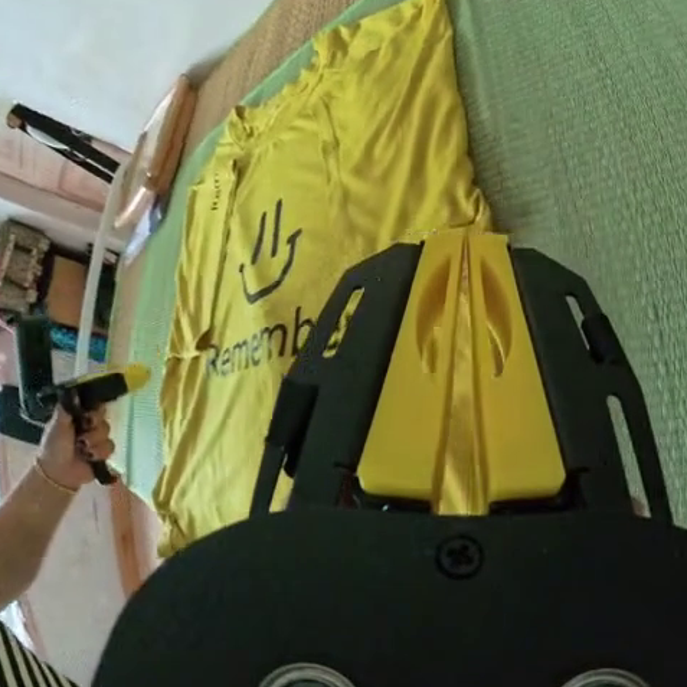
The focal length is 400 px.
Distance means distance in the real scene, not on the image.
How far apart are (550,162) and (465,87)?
141 mm

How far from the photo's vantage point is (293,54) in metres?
0.653

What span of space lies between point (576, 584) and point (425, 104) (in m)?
0.424

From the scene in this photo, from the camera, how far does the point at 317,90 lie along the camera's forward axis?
1.789 feet

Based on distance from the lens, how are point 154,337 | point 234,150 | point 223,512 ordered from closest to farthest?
point 223,512
point 234,150
point 154,337

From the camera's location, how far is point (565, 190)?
9.93 inches

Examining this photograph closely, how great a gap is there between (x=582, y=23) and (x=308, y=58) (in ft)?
1.652

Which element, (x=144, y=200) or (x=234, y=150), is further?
(x=144, y=200)

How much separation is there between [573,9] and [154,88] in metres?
1.408

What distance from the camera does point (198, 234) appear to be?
2.662ft

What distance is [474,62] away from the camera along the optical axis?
326 millimetres

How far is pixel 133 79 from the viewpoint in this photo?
45.01 inches

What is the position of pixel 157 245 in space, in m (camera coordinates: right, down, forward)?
(-0.523, -0.239, 1.071)

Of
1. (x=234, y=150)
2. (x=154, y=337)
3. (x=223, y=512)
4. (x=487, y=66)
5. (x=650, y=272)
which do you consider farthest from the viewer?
(x=154, y=337)

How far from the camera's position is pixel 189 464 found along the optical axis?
0.693 metres

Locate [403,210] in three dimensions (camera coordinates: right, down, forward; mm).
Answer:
(55, -125, 370)

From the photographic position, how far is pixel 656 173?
199 mm

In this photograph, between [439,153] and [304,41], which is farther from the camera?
[304,41]

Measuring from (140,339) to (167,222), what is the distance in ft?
1.033

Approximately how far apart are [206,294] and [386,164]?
445 millimetres

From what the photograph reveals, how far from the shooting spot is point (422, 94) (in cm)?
36.6

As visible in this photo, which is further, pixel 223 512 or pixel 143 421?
pixel 143 421

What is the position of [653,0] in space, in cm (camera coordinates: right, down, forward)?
(24.4, -28.0, 18.2)
